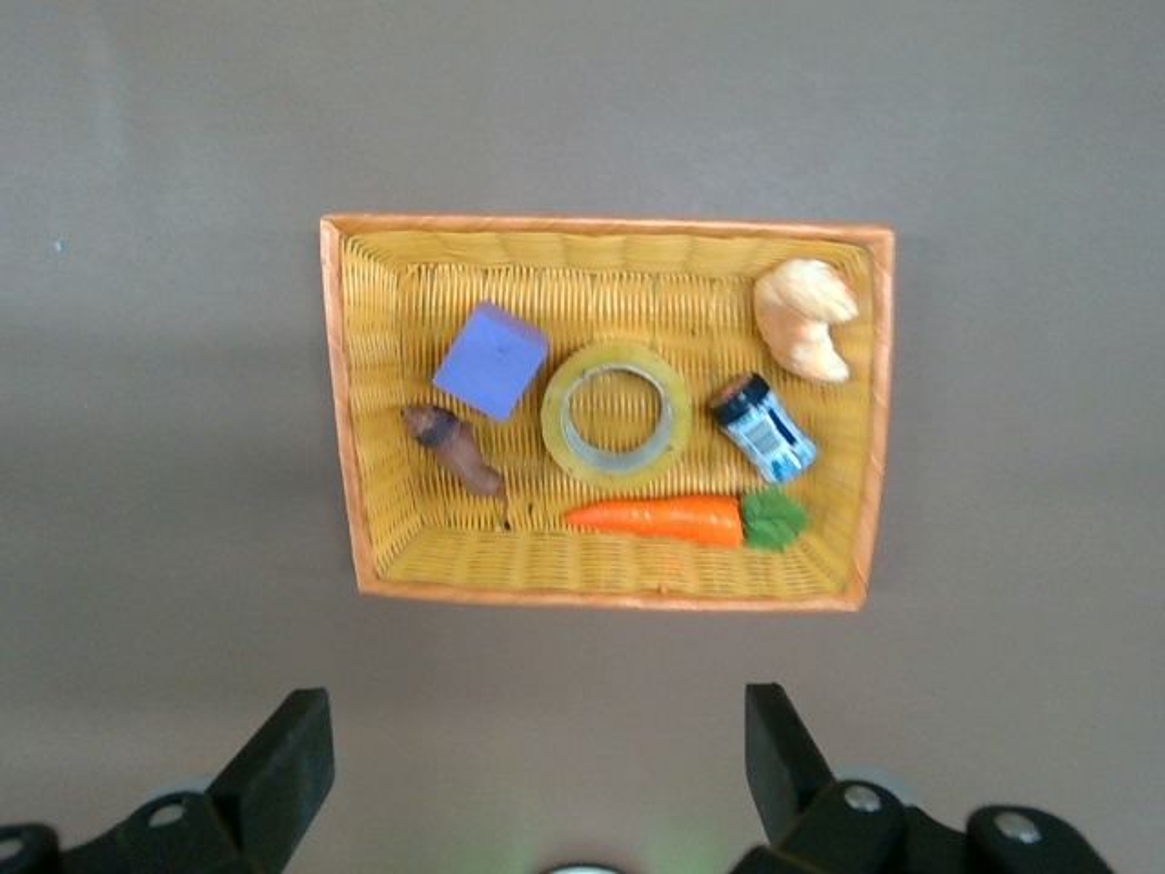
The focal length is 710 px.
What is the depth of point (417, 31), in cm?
51.3
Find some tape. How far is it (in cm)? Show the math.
Pixel: (601, 468)
Opposite edges: (563, 469), (668, 365)
Apparent size = √((668 − 563)² + (469 − 365)²) = 148 px
Physical size ≈ 11.6 cm
Depth = focal length × physical size / apparent size = 710 × 11.6 / 148 = 55.6 cm
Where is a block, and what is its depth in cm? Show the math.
Pixel: (496, 355)
Opposite edges: (468, 403), (517, 320)
Apparent size = √((517 − 468)² + (403 − 320)²) = 96 px
Physical size ≈ 7.0 cm
Depth = focal length × physical size / apparent size = 710 × 7.0 / 96 = 51.8 cm
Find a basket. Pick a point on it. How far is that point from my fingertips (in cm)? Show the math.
Where the fingertips would meet: pixel (540, 696), depth ≈ 16.4 cm
Basket: pixel (665, 286), depth ≈ 54.3 cm
Ahead = object depth − fingertip depth = 54.3 − 16.4 = 37.9 cm
Right of the fingertips ≈ 7.1 cm
Down from the fingertips ≈ -17.8 cm
Distance = √(ahead² + right² + down²) = √(37.9² + 7.1² + (-17.8)²) = 42.5 cm
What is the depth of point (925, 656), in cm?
61.0
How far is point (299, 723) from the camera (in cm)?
13.3
